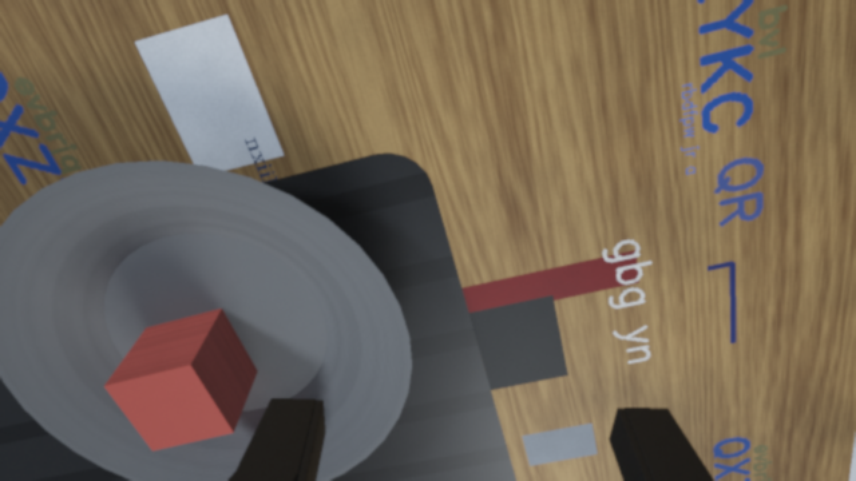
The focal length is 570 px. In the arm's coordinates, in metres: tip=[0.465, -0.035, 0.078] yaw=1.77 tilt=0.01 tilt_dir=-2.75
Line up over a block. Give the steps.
Block: at (185, 381)
Spot straight below the gripper: (453, 226)
Gap right in the picture ≈ -0.086 m
Gap up in the picture ≈ -0.042 m
Picture right, in the arm's axes = (cos(yaw), sin(yaw)) = (cos(1.77), sin(1.77)) = (-0.198, 0.980)
Picture up, in the arm's axes = (-sin(yaw), cos(yaw)) = (-0.980, -0.198)
Move = gap right × picture right + gap up × picture up = -0.086 × (-0.198, 0.980) + (-0.042) × (-0.980, -0.198) = (0.058, -0.076) m
Goal = tip + move = (0.465, -0.035) + (0.058, -0.076) = (0.523, -0.111) m
Length of the move = √(0.058² + (-0.076)²) = 0.096 m
Lined up before moving (within 0.02 m)? 0.096 ≥ 0.02, so no
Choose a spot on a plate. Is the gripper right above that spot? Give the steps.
Plate: at (181, 265)
Spot straight below the gripper: (453, 226)
Gap right in the picture ≈ -0.095 m
Gap up in the picture ≈ -0.016 m
Picture right, in the arm's axes = (cos(yaw), sin(yaw)) = (cos(1.77), sin(1.77)) = (-0.198, 0.980)
Picture up, in the arm's axes = (-sin(yaw), cos(yaw)) = (-0.980, -0.198)
Move = gap right × picture right + gap up × picture up = -0.095 × (-0.198, 0.980) + (-0.016) × (-0.980, -0.198) = (0.034, -0.090) m
Goal = tip + move = (0.465, -0.035) + (0.034, -0.090) = (0.499, -0.125) m
Length of the move = √(0.034² + (-0.090)²) = 0.096 m
Lined up (within 0.02 m)? 0.096 ≥ 0.02, so no
